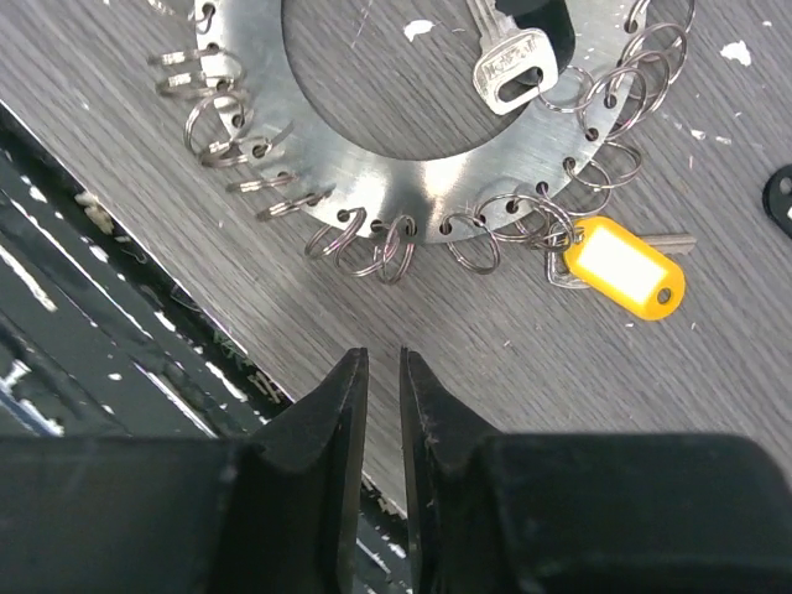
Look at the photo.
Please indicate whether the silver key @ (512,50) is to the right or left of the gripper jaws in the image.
Right
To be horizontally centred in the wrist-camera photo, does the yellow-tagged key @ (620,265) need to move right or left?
Left
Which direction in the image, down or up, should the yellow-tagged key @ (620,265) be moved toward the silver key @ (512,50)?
Up
